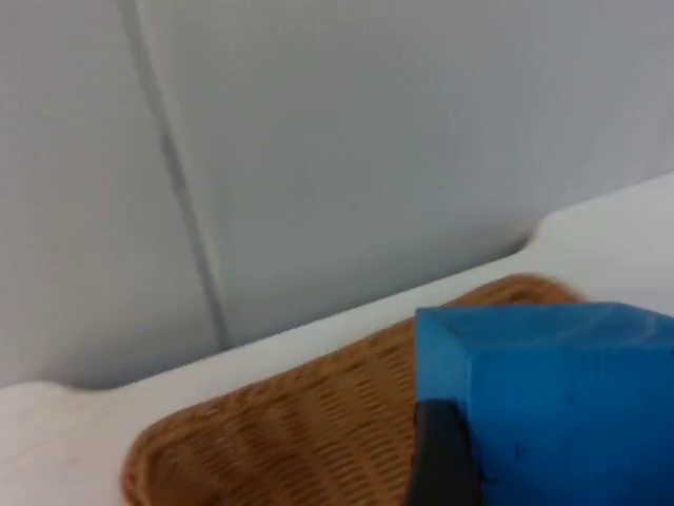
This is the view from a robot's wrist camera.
So how far away from us is the spot at [454, 392] in this picture?
1: 20 cm
2: 11 cm
2
Which is at a greater distance from the camera, the blue cube at [553, 401] or the basket at [306, 432]?
1: the blue cube
2: the basket
2
From where this photo was taken, how far away is the spot at [282, 366]?
1: 21 cm
2: 10 cm
3: 45 cm
3
If you stretched a string from the blue cube at [553, 401] straight to the basket at [306, 432], how long would it be?
1: 15 cm
2: 7 cm
3: 31 cm
3
Work out whether the spot at [523, 265] or the spot at [43, 234] is the more distant one.
1: the spot at [523, 265]
2: the spot at [43, 234]
1
Tell me which of the spot at [68, 32] and the spot at [452, 113] is more distant from the lens.
1: the spot at [68, 32]
2: the spot at [452, 113]
2
How far back from the lens is the spot at [153, 57]?
1: 35 cm
2: 52 cm
1
how far away is the spot at [153, 57] from the spot at [454, 392]
1: 16 cm
2: 30 cm
3: 9 cm
2
